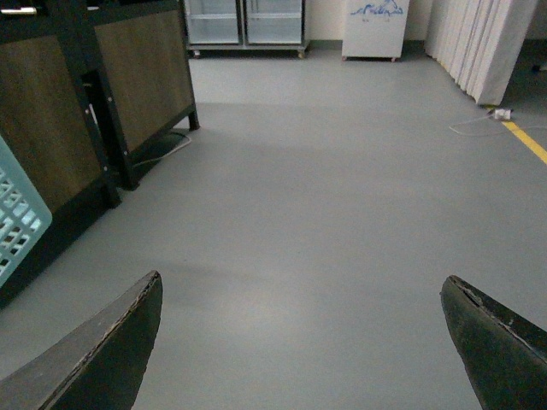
lens-to-spot at column 100, row 397 distance	7.0 cm
the spot at column 460, row 311 distance from viewpoint	9.0 cm
the spot at column 521, row 383 depth	7.1 cm
depth at the spot at column 111, row 206	116.8 cm
